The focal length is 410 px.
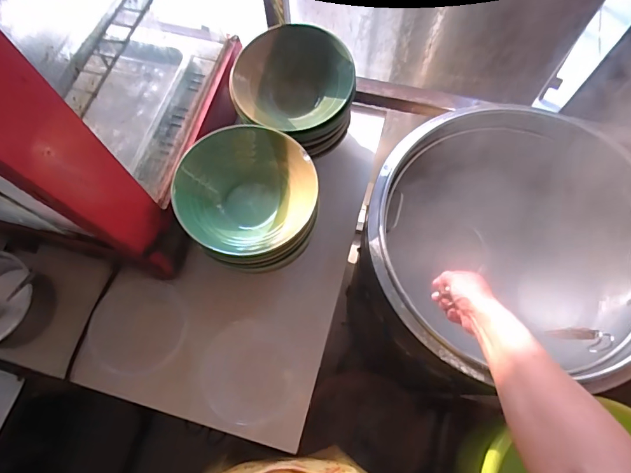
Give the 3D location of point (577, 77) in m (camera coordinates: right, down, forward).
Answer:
(1.121, -0.678, 1.732)

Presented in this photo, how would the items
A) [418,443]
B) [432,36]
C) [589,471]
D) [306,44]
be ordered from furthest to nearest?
[418,443]
[432,36]
[306,44]
[589,471]

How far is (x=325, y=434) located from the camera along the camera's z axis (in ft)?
3.89

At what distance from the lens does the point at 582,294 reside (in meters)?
0.75

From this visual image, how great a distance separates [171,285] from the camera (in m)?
0.69

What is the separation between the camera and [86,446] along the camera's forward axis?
3.304 feet

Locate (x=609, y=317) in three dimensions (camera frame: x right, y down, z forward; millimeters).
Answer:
(516, 142, 712)

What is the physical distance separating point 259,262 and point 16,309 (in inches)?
16.96

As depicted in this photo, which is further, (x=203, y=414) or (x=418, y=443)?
(x=418, y=443)

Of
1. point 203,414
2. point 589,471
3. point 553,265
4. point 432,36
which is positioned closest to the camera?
point 589,471

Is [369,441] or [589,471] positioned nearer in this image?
[589,471]

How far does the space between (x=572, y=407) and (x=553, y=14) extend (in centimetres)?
91.2

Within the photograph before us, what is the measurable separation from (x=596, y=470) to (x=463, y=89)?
927mm

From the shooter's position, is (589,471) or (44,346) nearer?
(589,471)

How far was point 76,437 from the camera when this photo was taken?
0.96 m

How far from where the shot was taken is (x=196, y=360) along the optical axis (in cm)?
63.6

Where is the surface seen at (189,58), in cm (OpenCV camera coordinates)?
(-21.5, -30.4, 69.4)

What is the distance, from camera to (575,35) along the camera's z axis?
1037 mm

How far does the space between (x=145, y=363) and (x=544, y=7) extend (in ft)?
3.56

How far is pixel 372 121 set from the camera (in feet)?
2.73

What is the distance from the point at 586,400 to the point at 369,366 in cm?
88.8

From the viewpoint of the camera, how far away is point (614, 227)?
71.1 cm

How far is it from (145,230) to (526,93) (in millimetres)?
1051
